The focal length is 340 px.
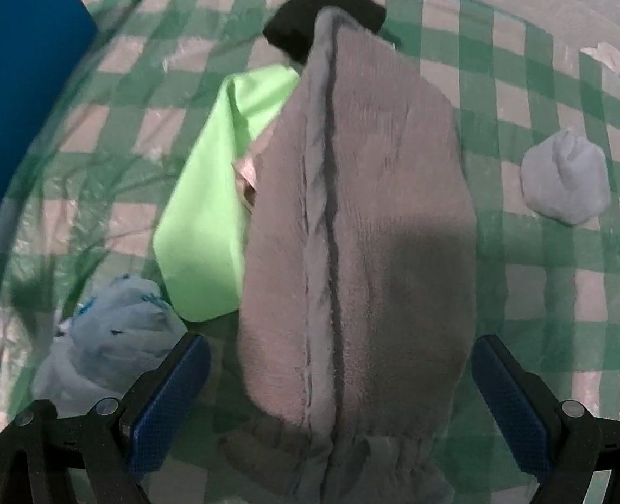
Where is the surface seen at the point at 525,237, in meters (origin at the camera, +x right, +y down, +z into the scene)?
(0.139, -0.009, 0.185)

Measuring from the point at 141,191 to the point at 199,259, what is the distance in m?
0.06

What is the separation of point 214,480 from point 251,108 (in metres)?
0.20

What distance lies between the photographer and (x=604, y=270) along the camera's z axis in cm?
17.6

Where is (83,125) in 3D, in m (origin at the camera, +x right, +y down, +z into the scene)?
(-0.154, -0.083, 0.175)

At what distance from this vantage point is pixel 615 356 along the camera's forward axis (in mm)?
158

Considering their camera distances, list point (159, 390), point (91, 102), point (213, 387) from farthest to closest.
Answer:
point (91, 102) > point (213, 387) > point (159, 390)

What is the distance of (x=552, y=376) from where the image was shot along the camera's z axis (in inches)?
6.28

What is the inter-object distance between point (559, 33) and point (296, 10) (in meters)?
0.76

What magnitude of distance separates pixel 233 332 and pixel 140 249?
7.0 centimetres

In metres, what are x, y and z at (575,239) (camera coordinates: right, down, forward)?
(0.187, -0.008, 0.183)

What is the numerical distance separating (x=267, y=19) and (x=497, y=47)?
0.601 feet

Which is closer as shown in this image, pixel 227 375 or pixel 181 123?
pixel 227 375

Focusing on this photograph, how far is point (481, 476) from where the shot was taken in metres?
0.14

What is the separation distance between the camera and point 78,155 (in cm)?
17.2

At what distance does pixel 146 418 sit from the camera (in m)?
0.07

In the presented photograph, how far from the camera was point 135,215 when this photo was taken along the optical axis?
175 mm

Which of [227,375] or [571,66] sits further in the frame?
[571,66]

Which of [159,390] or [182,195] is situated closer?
[159,390]

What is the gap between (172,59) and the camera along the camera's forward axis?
0.640 feet

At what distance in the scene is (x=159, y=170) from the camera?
182mm

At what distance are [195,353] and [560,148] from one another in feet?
0.74

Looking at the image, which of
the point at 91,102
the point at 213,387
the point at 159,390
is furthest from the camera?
the point at 91,102
